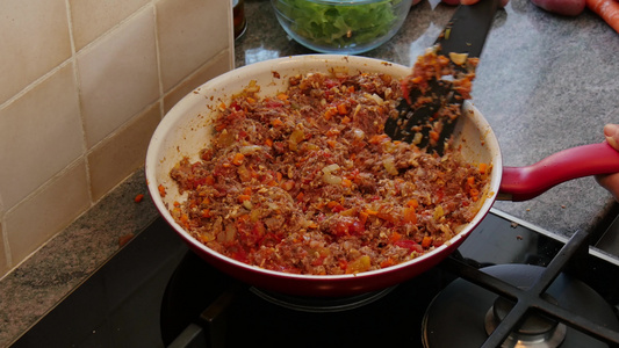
### Tell me whether point [247, 45] is closer to the camera than the minced meat. True or false?
False.

### Depth to the white pan interior, please. Reply in plain English.
Relative to the camera, the white pan interior sits at a depth of 97.9 centimeters.

### Estimate the true distance between the white pan interior at [274, 79] and the minced meat at [322, 181]. Reply in plain English.
As the crow flies, the white pan interior at [274, 79] to the minced meat at [322, 181] is 12.5 centimeters.

### what is distance of point [36, 295] to the camera
Reply in plain English.
Seen from the camera, point [36, 295] lies at a depth of 89.6 centimeters.

### is the camera less than 200 centimeters away from point [432, 75]
True or false?
True.

### Estimate the camera's range to point [616, 149]. Reply in plain English.
The camera sees point [616, 149] at a depth of 87.4 centimeters.

### Compute the norm of the vector from point [247, 45] to point [432, 75]. Reply in plain English.
Measured point to point, point [247, 45] and point [432, 75] are 29.4 centimeters apart.

